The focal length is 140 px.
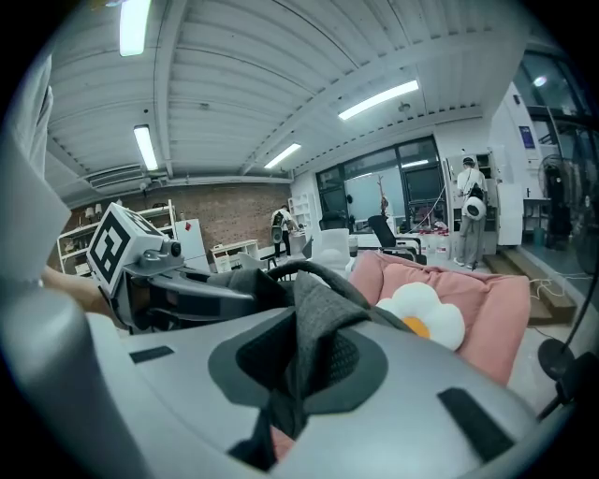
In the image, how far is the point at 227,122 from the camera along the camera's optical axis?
182.5 centimetres

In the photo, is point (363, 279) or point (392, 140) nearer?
point (363, 279)

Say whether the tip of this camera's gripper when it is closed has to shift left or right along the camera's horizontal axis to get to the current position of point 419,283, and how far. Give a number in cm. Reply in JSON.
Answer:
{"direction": "right", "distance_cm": 38.3}

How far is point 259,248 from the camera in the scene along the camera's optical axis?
4.518 meters

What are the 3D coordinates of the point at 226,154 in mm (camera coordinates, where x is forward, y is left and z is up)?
(2874, 1805, 2036)

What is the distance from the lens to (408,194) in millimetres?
2904

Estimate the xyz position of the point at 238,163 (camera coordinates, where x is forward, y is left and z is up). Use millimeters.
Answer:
(3473, 1779, 2124)

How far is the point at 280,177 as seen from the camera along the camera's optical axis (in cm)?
471.8

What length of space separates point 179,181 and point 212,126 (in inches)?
71.18

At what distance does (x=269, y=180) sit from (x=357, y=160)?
277.2cm

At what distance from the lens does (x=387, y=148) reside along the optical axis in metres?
2.952

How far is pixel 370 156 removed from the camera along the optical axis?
10.997 ft

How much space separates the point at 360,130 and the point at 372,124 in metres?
0.308

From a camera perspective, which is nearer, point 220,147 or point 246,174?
point 220,147

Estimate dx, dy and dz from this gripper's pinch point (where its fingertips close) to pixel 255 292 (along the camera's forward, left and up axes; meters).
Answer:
(0.034, 0.042, -0.003)

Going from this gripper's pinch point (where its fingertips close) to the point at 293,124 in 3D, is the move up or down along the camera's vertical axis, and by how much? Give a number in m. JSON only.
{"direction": "up", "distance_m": 2.046}

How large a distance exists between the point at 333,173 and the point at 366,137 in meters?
1.506

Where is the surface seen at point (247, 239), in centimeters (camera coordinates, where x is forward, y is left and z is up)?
(424.2, 169.7, -2.2)

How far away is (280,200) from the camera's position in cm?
503.9

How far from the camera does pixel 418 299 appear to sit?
1.125 ft

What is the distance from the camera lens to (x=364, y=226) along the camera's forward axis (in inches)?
156.02

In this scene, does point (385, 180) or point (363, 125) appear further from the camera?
point (385, 180)

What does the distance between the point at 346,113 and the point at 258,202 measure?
11.828ft

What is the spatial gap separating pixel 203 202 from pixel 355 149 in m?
4.324

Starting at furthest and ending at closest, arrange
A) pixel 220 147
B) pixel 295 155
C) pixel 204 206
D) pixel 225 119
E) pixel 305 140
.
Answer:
pixel 295 155 → pixel 204 206 → pixel 305 140 → pixel 220 147 → pixel 225 119

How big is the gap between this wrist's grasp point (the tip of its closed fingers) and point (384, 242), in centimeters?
163.6

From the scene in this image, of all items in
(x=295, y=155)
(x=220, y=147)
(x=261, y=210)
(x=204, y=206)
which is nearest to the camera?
(x=220, y=147)
